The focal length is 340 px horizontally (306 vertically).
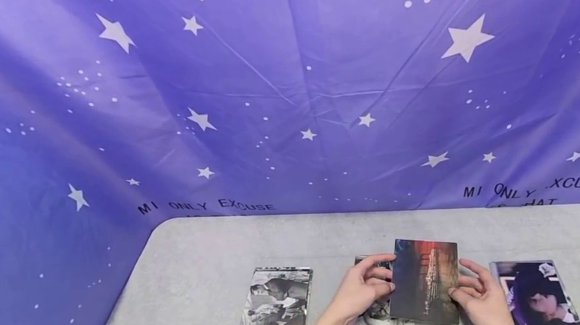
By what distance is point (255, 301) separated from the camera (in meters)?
0.559

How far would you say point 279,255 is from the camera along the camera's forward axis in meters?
0.633

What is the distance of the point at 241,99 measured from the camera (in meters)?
0.446

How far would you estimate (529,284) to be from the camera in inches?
18.40

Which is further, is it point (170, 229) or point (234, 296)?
point (170, 229)

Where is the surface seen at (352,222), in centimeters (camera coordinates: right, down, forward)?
(12.1, 12.9, 64.9)

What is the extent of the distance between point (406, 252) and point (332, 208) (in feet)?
0.576

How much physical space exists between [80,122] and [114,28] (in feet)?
0.542

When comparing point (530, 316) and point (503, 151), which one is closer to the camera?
point (530, 316)

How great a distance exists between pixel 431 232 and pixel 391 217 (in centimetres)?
8.3

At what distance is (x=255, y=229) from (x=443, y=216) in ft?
1.216

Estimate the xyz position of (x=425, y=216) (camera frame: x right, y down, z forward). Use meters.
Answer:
(0.259, 0.112, 0.619)

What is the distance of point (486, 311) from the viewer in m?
0.384

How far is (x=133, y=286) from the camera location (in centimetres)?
64.2

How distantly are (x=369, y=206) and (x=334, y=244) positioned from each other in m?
0.102

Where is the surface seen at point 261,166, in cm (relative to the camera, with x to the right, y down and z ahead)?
(-4.1, 0.8, 54.9)

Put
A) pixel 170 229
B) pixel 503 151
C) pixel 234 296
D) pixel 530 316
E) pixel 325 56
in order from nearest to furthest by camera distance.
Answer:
pixel 325 56 < pixel 530 316 < pixel 503 151 < pixel 234 296 < pixel 170 229

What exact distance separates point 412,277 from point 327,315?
0.158 m

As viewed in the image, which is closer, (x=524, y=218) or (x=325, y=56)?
(x=325, y=56)

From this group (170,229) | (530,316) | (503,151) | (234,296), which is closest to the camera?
(530,316)

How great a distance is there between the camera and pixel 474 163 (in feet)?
1.787

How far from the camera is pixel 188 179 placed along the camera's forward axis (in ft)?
2.128

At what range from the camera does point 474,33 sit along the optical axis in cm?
33.5
